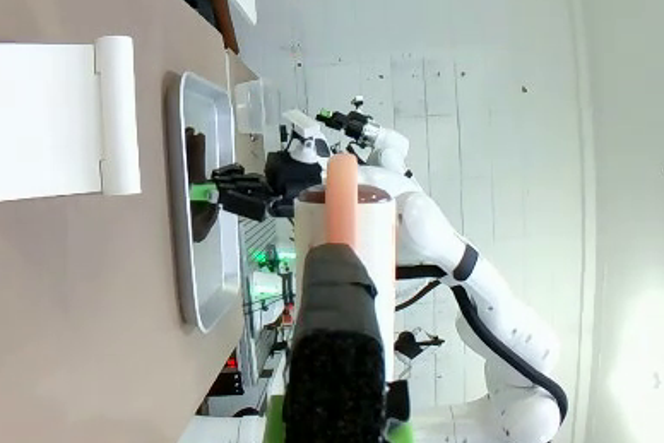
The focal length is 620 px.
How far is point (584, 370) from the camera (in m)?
3.779
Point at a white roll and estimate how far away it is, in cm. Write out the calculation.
Location: (120, 166)
Edges: (112, 36), (121, 193)
Size in pixels = sqrt((121 - 112)^2 + (193 - 36)^2) = 157 px
Actual size ≈ 10.6 cm
Distance = focal length * actual size / size in pixels = 620 * 10.6 / 157 = 41.9 cm
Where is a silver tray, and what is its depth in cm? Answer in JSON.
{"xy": [195, 276], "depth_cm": 87.5}
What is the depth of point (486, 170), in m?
3.806
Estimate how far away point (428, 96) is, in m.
3.825
